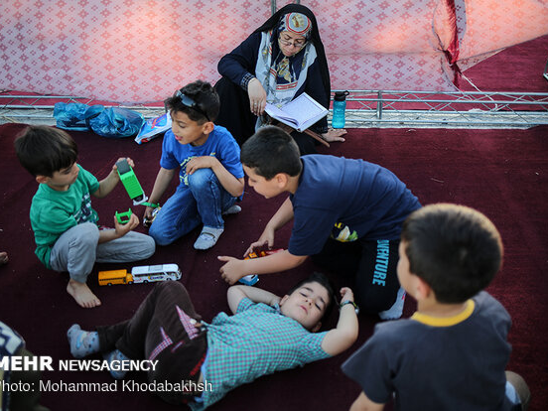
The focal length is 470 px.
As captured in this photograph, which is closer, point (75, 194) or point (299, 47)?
point (75, 194)

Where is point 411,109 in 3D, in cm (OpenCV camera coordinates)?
(118, -82, 403)

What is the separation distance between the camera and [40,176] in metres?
2.10

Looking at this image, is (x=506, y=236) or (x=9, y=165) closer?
(x=506, y=236)

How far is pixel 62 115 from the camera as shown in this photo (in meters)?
3.75

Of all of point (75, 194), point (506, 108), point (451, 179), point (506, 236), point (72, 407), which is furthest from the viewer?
point (506, 108)

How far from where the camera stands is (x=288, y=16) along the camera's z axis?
306 cm

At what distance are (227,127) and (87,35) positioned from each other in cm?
132

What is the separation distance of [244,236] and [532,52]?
4181 millimetres

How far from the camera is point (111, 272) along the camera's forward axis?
2382 millimetres

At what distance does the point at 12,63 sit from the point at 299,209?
299 centimetres

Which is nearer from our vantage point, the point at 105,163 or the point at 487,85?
the point at 105,163

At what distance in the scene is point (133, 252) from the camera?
2521 millimetres

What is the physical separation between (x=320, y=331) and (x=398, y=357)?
896mm

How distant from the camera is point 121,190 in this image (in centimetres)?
310

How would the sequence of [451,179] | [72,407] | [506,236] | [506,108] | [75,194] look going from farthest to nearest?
1. [506,108]
2. [451,179]
3. [506,236]
4. [75,194]
5. [72,407]

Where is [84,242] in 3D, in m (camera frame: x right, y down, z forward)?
(-0.88, 0.17, 2.19)

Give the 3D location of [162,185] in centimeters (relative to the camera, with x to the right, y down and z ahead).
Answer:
(-63, -12, 268)

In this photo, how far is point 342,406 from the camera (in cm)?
186

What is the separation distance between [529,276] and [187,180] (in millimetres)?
1885

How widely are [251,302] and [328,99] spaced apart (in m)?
1.87

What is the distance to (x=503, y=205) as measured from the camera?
9.46ft

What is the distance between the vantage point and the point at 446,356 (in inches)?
49.6
